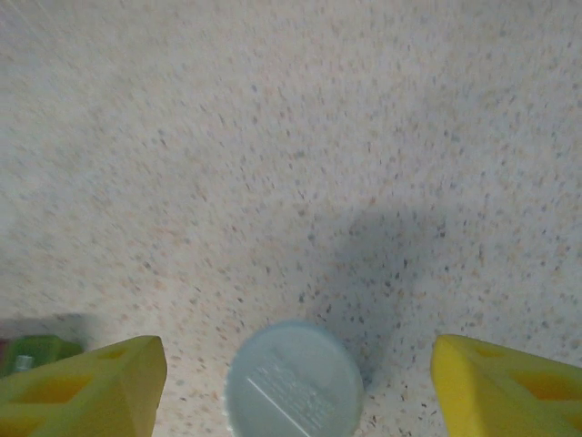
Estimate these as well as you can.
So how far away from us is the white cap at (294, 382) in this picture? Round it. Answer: About 10 centimeters.
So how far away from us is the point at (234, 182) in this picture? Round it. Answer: About 24 centimeters.
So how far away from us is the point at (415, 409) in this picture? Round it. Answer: About 17 centimeters.
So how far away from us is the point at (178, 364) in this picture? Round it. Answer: About 19 centimeters.
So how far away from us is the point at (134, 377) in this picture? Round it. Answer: About 8 centimeters.
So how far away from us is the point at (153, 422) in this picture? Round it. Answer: About 9 centimeters.
